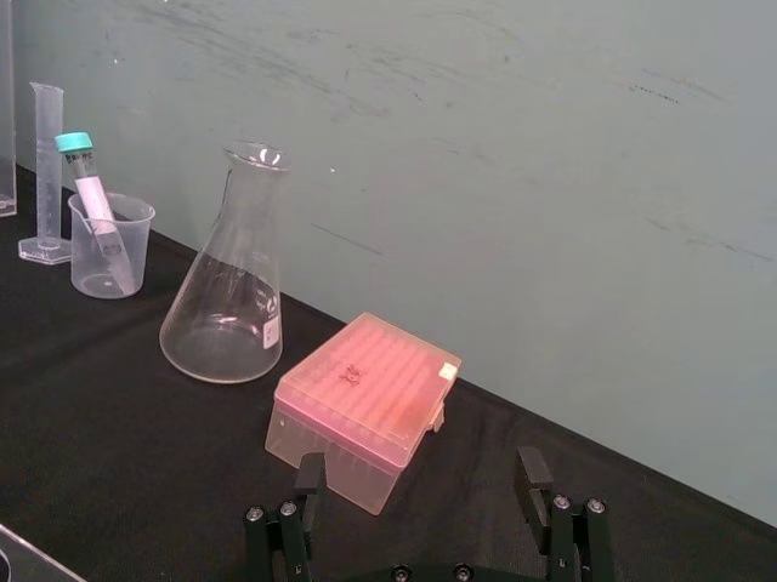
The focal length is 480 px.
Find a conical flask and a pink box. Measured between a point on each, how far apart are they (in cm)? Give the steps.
Conical flask: pixel (231, 291), depth ≈ 30.1 cm
Pink box: pixel (364, 406), depth ≈ 26.7 cm
Offset across the image ≈ 10.8 cm
Depth offset = 30.1 − 26.7 = 3.4 cm
Distance = √(offset across the image² + depth offset²) = √(10.8² + 3.4²) = 11.3 cm
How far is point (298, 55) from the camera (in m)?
0.623
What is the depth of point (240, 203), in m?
0.284
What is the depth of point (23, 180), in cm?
47.6
